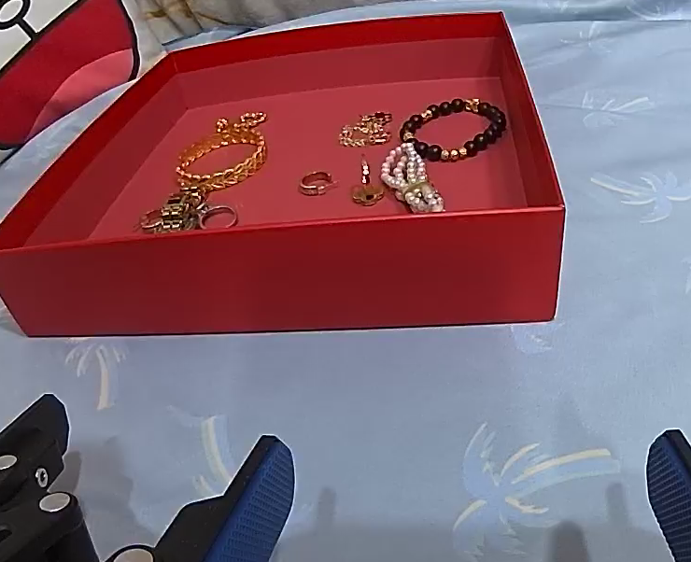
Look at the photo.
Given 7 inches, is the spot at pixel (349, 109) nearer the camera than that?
no

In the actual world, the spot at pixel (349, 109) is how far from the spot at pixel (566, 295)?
approximately 8.3 inches

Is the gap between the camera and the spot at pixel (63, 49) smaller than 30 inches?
yes

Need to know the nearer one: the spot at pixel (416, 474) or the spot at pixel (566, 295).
the spot at pixel (416, 474)

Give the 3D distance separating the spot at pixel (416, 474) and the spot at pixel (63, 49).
approximately 18.3 inches

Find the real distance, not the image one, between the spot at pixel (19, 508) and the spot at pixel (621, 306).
approximately 7.9 inches

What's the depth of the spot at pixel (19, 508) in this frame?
approximately 3.8 inches

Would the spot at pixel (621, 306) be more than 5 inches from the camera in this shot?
yes

